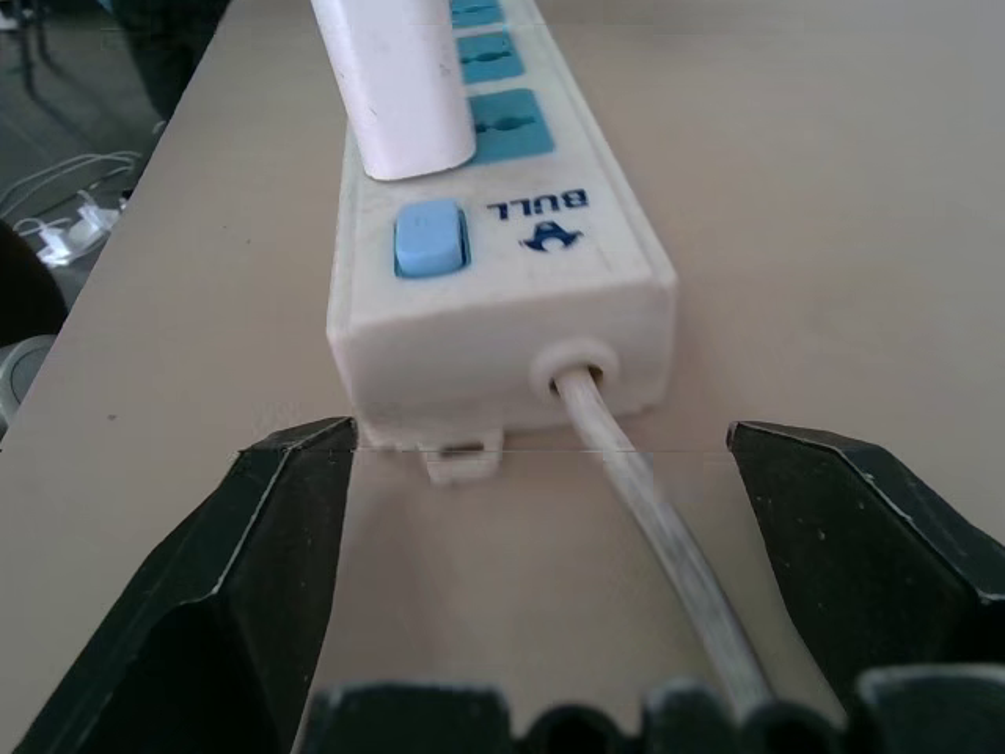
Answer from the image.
[request] In the actual world, the switch is how far from the charger? Measure in cm.
[reply] 3.5 cm.
[request] To pick up the switch, how wide is it across? Measure in cm.
[reply] 1.3 cm.
[request] depth from camera for the charger
Measure in cm.
[reply] 11.9 cm.
